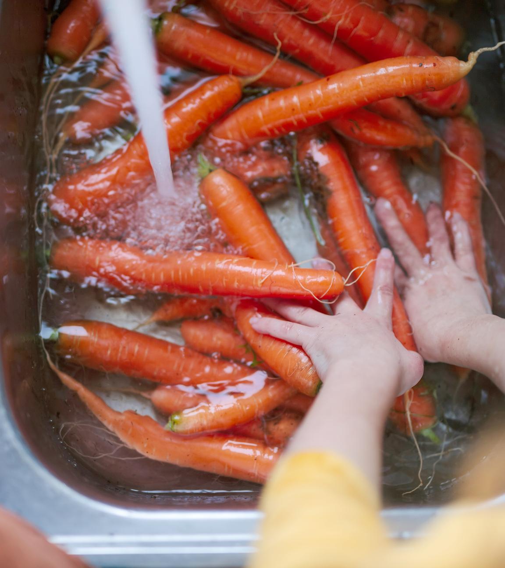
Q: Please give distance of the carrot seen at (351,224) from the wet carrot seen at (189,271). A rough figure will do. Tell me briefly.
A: Roughly 4 inches.
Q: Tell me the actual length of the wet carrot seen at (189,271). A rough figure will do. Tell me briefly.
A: 7 inches.
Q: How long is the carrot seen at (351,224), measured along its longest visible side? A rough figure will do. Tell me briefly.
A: Around 8 inches long.
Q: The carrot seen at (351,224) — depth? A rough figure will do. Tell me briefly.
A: Around 16 inches.
